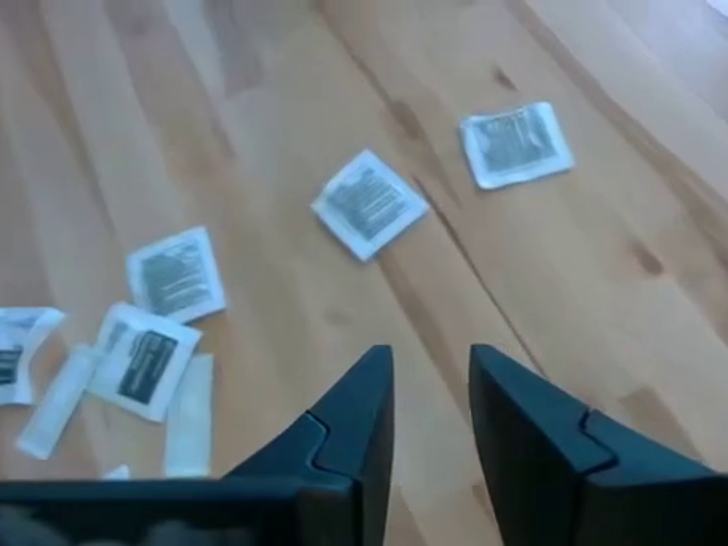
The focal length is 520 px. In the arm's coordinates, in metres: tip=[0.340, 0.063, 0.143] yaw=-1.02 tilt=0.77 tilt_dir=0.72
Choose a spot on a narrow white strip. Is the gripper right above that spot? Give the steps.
Narrow white strip: at (189, 423)
Spot straight below the gripper: (467, 444)
Offset right in the image ≈ -0.141 m
Offset up in the image ≈ 0.011 m
Image right, in the arm's axes = (cos(yaw), sin(yaw)) = (cos(-1.02), sin(-1.02)) = (0.523, -0.852)
Image up, in the arm's axes = (-sin(yaw), cos(yaw)) = (0.852, 0.523)
Move = offset right × image right + offset up × image up = -0.141 × (0.523, -0.852) + 0.011 × (0.852, 0.523) = (-0.064, 0.126) m
New position = tip + move = (0.340, 0.063) + (-0.064, 0.126) = (0.276, 0.189) m
Distance to move = √((-0.064)² + 0.126²) = 0.141 m
Lined up (within 0.02 m)? 0.141 ≥ 0.02, so no
